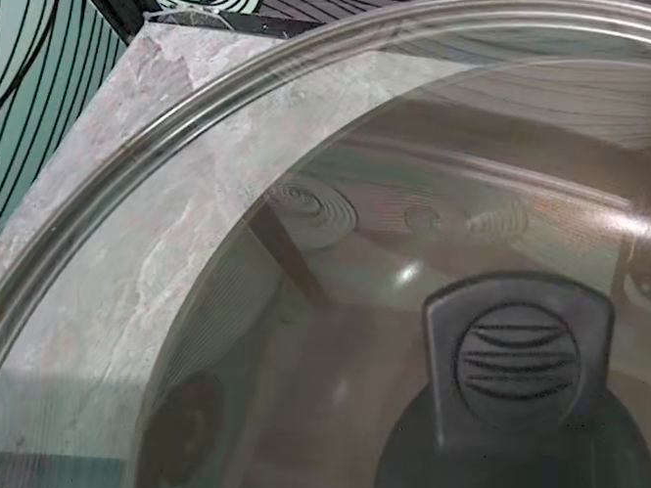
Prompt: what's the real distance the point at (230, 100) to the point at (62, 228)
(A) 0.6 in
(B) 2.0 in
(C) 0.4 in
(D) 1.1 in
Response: (B) 2.0 in

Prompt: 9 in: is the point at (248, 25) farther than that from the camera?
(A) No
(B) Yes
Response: (B) Yes

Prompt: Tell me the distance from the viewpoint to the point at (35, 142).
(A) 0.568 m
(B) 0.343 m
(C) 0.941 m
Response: (A) 0.568 m

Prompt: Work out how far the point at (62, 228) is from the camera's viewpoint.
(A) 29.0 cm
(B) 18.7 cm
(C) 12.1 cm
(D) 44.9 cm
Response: (B) 18.7 cm

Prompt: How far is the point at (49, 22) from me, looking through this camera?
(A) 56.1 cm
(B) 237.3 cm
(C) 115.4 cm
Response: (A) 56.1 cm

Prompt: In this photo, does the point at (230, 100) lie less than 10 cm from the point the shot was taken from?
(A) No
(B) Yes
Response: (A) No

